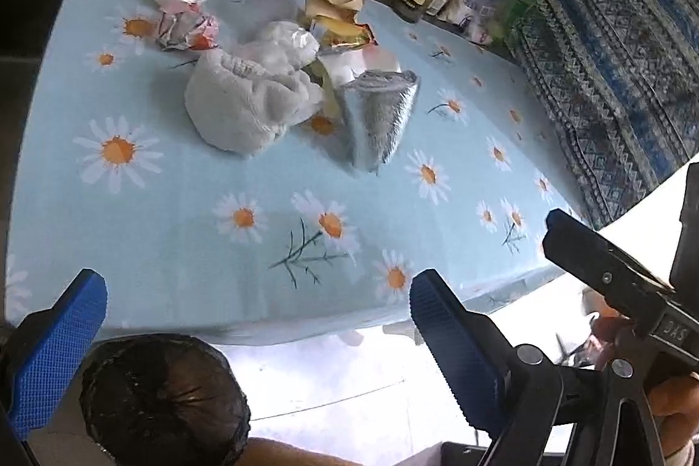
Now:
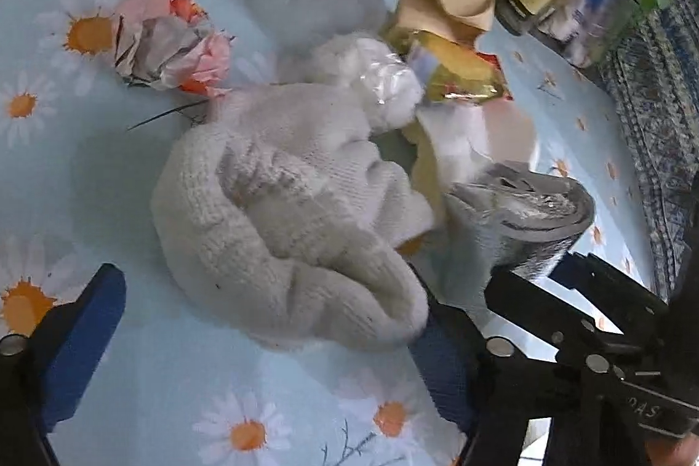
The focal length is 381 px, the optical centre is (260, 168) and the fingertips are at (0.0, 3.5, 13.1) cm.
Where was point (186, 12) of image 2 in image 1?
[196, 9]
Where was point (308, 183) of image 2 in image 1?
[259, 68]
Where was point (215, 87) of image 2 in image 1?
[212, 42]
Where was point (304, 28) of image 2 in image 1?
[253, 21]
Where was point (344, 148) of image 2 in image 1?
[275, 63]
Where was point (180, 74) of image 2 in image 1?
[196, 36]
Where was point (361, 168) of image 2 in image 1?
[284, 72]
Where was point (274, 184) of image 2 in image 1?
[243, 67]
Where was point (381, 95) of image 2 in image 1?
[295, 46]
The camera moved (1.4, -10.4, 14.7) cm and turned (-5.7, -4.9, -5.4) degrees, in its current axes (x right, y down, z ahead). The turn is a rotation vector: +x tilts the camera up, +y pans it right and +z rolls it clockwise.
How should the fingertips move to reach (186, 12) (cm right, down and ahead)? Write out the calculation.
Same point in image 1: (196, 9)
Lens distortion: small
Without the rotation = (196, 9) rotated by (5.7, 4.9, 5.4) degrees = (244, -40)
Parallax in x = 244 − 186 = 58 px
Pixels from centre = 244 − 260 = -16 px
Depth = (focal length × move right − pixels from centre × move ahead) ÷ parallax = (381 × 1.4 − (-16) × 14.7) ÷ 58 = (533.4 − (-235.2)) ÷ 58 = 768.6 ÷ 58 = 13.3 cm
Right of the camera ≈ -2.8 cm
Down from the camera ≈ -5.9 cm
From the fingertips = (right, down, depth) − fingertips = (-2.8, -5.9, 13.3) − (0.0, 3.5, 13.1) = (-2.8, -9.4, 0.2) cm
Would the fingertips close on that exact spot? no
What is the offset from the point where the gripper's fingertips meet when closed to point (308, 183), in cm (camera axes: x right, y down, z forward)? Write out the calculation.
Same point in image 1: (259, 68)
Lens distortion: small
Without the rotation = (259, 68) rotated by (5.7, 4.9, 5.4) degrees = (304, 28)
Parallax in y = 28 − 183 = -155 px
Pixels from centre = 28 − 168 = -140 px
Depth = (focal length × move down − pixels from centre × move ahead) ÷ parallax = (381 × (-10.4) − (-140) × 14.7) ÷ (-155) = (-3962.4 − (-2058)) ÷ (-155) = -1904.4 ÷ (-155) = 12.3 cm
Right of the camera = (x − centre x) × depth ÷ focal length = (308 − 260) × 12.3 ÷ 381 = 1.5 cm
Down from the camera = (y − centre y) × depth ÷ focal length = (183 − 168) × 12.3 ÷ 381 = 0.5 cm
From the fingertips = (right, down, depth) − fingertips = (1.5, 0.5, 12.3) − (0.0, 3.5, 13.1) = (1.5, -3.0, -0.8) cm
Would the fingertips close on that exact spot? no
